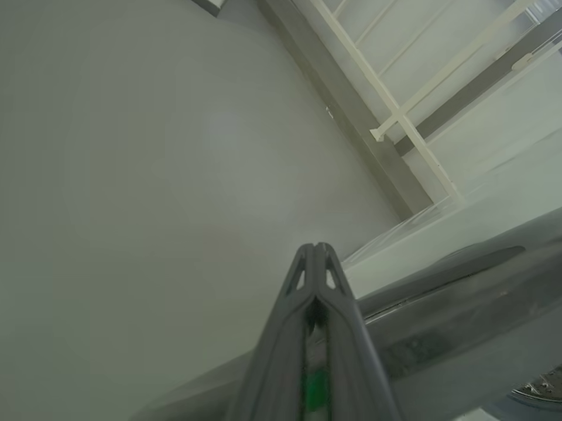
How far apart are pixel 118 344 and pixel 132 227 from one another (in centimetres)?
23.8

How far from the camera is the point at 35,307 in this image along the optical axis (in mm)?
512

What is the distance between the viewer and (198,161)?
2.800 feet

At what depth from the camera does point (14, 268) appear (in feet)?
1.698

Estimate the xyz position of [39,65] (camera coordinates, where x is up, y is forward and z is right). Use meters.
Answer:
(0.343, 0.694, -0.568)

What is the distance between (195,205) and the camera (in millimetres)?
784

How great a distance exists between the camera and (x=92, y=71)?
0.771 meters

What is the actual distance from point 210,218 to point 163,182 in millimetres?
150

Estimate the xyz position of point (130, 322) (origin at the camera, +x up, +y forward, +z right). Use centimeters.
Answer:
(-21.7, 58.2, -28.8)

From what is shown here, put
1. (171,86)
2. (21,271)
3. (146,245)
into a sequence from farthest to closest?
(171,86)
(146,245)
(21,271)

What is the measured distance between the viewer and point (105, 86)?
30.53 inches

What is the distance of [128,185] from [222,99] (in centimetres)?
49.2

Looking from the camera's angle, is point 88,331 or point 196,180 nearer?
point 88,331

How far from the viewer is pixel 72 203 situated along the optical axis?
0.614 meters

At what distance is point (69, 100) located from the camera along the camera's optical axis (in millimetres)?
702

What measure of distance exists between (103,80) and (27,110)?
8.11 inches

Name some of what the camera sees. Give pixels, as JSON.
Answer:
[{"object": "wall", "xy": [415, 114]}]

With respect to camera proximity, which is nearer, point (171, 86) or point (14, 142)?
point (14, 142)
